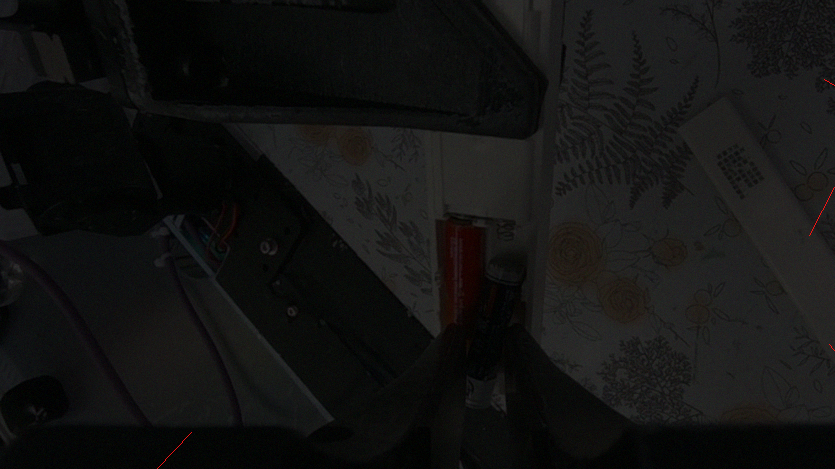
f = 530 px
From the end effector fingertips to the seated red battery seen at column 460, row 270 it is 0.022m.
